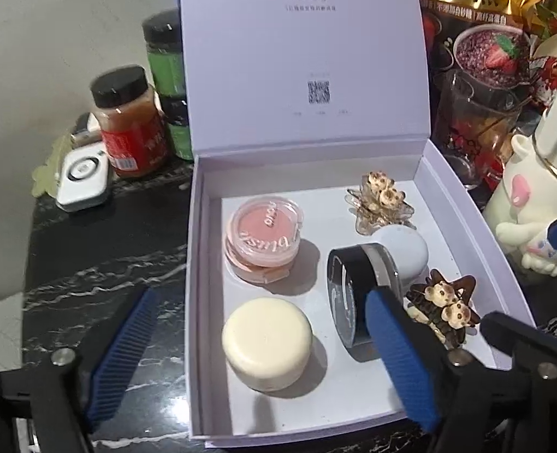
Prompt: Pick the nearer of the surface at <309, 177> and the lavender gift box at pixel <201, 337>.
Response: lavender gift box at pixel <201, 337>

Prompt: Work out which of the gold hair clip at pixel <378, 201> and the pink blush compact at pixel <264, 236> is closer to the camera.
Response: pink blush compact

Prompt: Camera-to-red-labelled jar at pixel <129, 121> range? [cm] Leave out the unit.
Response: 29.5

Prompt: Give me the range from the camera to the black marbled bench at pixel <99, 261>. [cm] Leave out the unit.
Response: 27.9

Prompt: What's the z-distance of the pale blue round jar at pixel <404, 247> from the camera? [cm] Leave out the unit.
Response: 23.9

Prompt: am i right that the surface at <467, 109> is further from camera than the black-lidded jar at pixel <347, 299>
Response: yes

